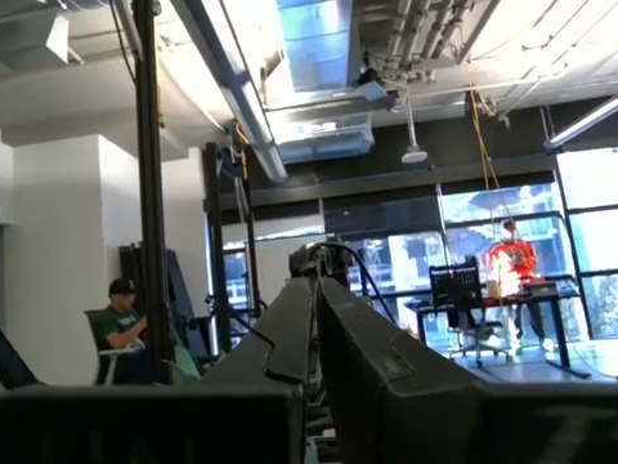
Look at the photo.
The estimated depth of the point at 45,357 from the camera is 3.45 metres.
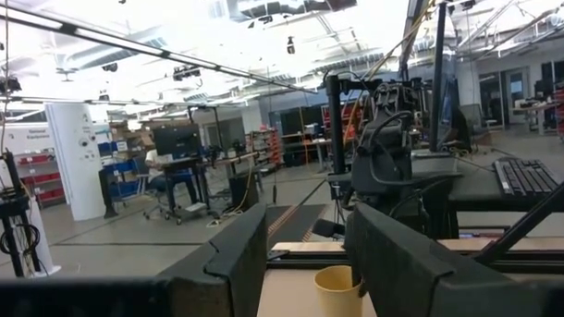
The estimated depth of the point at 15,232 from the camera is 2.90 metres.
